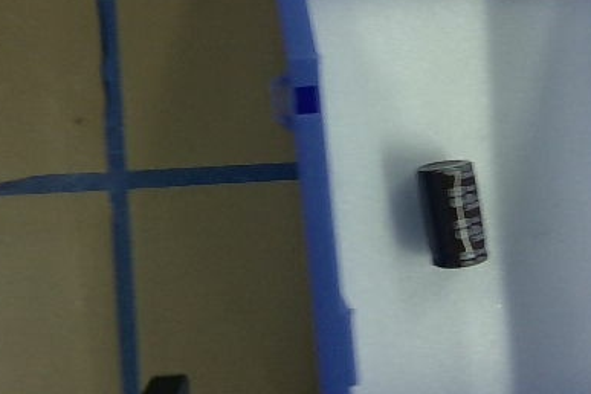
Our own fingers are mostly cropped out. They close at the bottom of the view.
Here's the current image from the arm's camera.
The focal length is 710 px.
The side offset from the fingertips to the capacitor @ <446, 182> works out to 4.0 cm right.
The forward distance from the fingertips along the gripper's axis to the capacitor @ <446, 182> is 21.5 cm.
